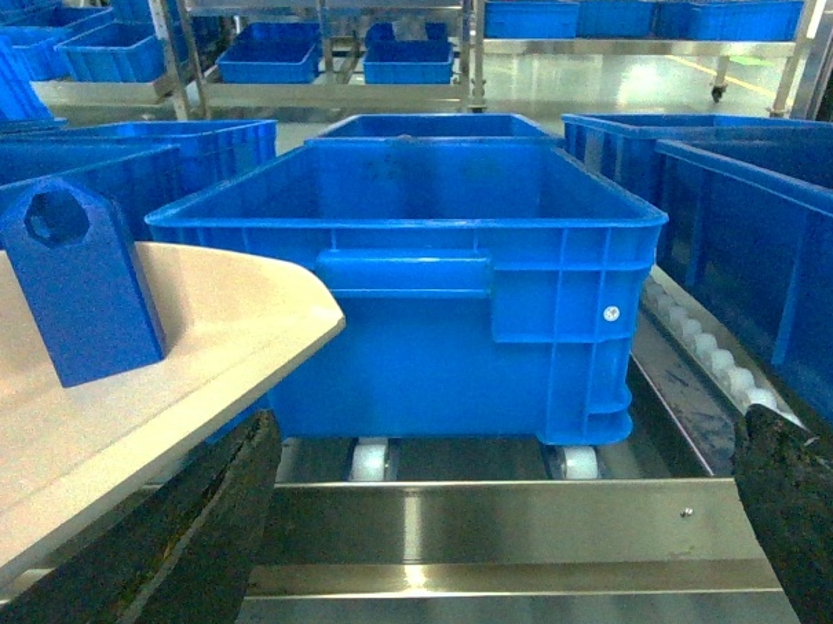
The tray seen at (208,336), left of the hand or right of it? left
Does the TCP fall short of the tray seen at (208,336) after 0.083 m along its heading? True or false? true
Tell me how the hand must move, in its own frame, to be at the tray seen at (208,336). left 0.147 m, down 0.100 m and forward 0.178 m
